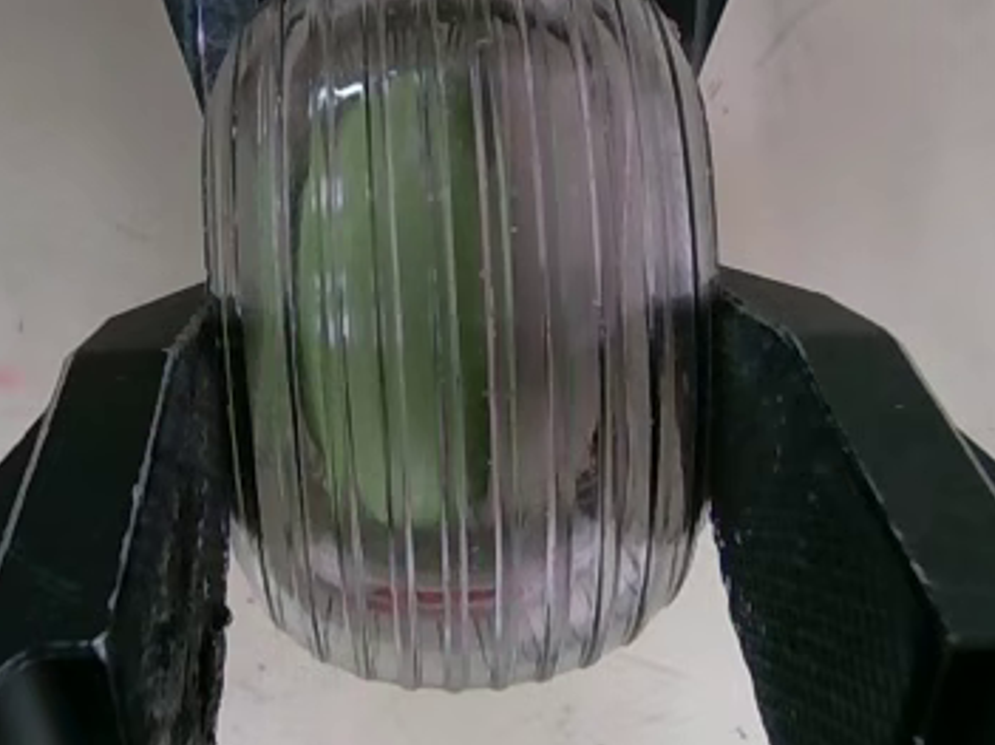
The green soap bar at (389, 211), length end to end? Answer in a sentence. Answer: The span of the green soap bar at (389, 211) along its longest direction is 3.5 centimetres.
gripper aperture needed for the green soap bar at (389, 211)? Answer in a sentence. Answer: Edge to edge, the green soap bar at (389, 211) spans 1.5 centimetres.
